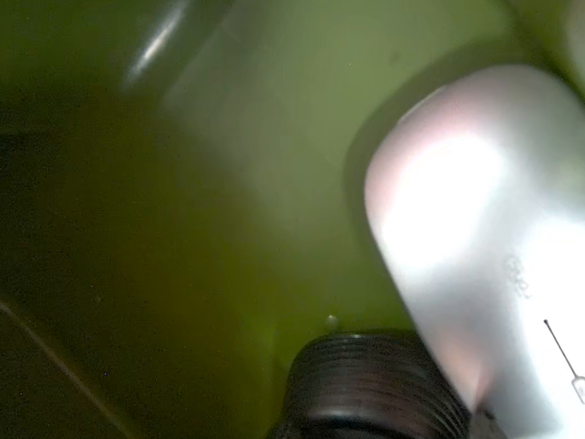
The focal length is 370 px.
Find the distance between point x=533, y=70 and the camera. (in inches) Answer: Around 3.0 inches.
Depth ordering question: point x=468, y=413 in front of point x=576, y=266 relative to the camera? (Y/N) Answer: N.
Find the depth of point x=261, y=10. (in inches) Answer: Around 4.1 inches.
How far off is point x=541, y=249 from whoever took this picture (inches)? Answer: Around 2.9 inches.
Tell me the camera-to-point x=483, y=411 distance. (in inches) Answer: Around 3.2 inches.
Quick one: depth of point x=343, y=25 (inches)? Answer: Around 3.8 inches.
